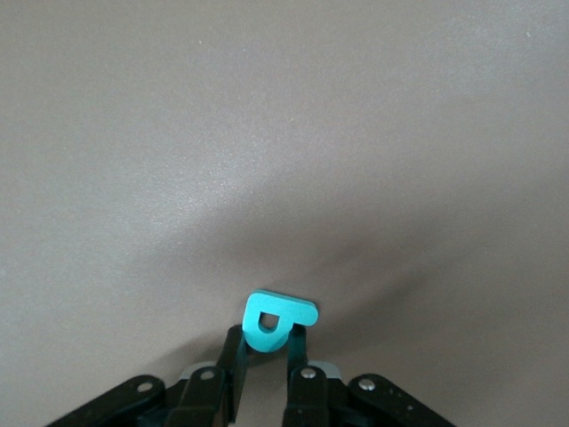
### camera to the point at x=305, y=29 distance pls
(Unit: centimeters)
Close to 16.2 centimeters.

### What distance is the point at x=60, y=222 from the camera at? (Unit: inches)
The point at x=60, y=222 sits about 6.2 inches away.

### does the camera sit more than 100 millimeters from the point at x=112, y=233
yes

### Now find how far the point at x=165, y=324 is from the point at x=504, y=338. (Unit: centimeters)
About 16.3 centimeters apart.

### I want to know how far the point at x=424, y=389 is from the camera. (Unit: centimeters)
Depth: 16.6 centimeters.

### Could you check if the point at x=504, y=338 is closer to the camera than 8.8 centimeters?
no

